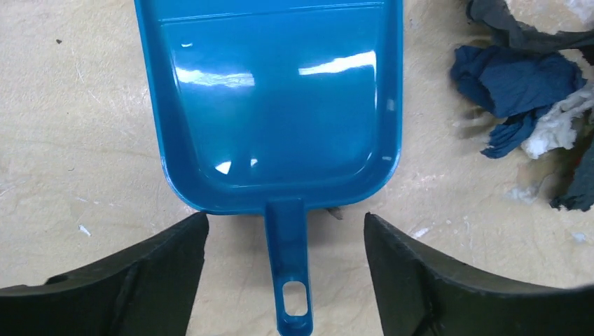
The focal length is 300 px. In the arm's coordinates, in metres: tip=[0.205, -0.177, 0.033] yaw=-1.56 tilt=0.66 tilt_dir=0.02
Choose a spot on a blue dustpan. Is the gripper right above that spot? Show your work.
Blue dustpan: at (275, 73)
Spot straight below the gripper: (285, 219)
Offset right in the picture ~ -0.006 m
Offset up in the picture ~ 0.072 m
Picture right, in the arm's axes = (cos(yaw), sin(yaw)) = (cos(-1.56), sin(-1.56)) = (0.011, -1.000)
Picture up, in the arm's axes = (-sin(yaw), cos(yaw)) = (1.000, 0.011)
Move = offset right * picture right + offset up * picture up = -0.006 * (0.011, -1.000) + 0.072 * (1.000, 0.011) = (0.072, 0.007) m
New position = tip + move = (0.205, -0.177) + (0.072, 0.007) = (0.277, -0.170) m
Distance to move = sqrt(0.072**2 + 0.007**2) = 0.072 m
Lined up (within 0.02 m)? 0.072 >= 0.02, so no
